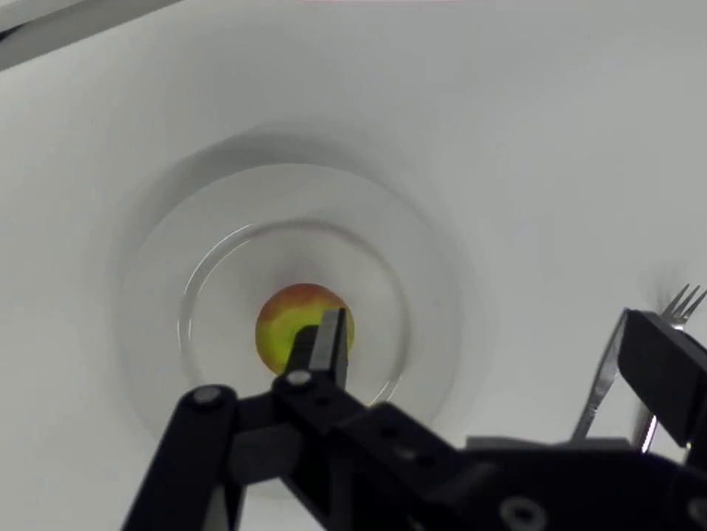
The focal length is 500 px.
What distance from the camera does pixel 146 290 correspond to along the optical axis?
38.9 cm

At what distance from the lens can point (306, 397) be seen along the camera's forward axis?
0.109 m

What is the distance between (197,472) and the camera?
8.6 centimetres

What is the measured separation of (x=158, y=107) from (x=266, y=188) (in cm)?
10.3

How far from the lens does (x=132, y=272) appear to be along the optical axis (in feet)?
1.266

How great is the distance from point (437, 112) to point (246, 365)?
0.251 m

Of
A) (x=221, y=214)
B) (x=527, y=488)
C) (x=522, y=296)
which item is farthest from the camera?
(x=522, y=296)

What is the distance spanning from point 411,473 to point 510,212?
14.08 inches

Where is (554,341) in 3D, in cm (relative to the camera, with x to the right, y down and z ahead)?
(17.1, 6.4, 41.9)

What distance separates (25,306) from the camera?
1.312 feet

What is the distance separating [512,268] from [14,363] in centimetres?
39.8

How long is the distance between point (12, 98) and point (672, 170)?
1.711 feet

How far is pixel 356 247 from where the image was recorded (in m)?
0.400

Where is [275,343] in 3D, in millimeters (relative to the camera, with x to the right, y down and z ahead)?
(-51, 51, 336)

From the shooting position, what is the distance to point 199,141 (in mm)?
394

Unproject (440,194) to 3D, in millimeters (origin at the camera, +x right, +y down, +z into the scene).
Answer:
(70, -57, 404)

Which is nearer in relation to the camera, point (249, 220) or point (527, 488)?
point (527, 488)

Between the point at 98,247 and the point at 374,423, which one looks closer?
the point at 374,423

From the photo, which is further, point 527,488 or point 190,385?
point 190,385

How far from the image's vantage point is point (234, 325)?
40.0 centimetres

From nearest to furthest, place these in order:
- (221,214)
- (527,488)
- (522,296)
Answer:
(527,488) < (221,214) < (522,296)

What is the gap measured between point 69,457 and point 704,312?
0.541 m

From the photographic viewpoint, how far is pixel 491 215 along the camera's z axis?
0.407 meters
